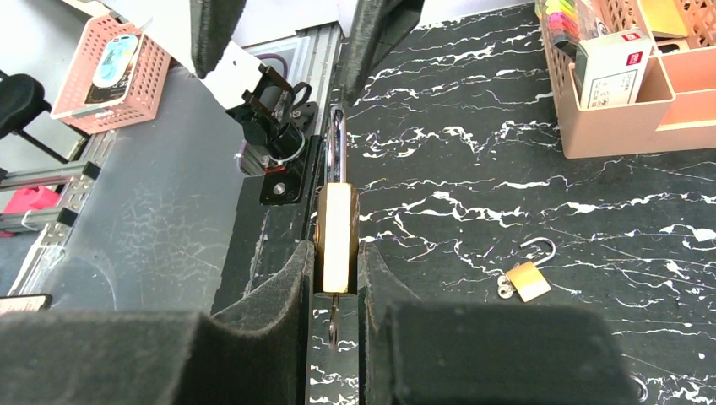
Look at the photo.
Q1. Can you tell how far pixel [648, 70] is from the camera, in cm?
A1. The distance from the camera to pixel [648, 70] is 39.1 centimeters.

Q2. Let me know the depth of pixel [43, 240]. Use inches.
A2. In camera coordinates, pixel [43, 240] has a depth of 27.7 inches.

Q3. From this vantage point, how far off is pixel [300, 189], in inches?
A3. Seen from the camera, pixel [300, 189] lies at a depth of 21.8 inches.

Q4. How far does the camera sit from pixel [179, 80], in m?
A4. The estimated depth of pixel [179, 80] from the camera is 0.819 meters.

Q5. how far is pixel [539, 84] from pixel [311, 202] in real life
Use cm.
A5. Between pixel [311, 202] and pixel [539, 84], the distance is 36.7 centimeters.

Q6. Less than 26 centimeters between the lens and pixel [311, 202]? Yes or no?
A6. No

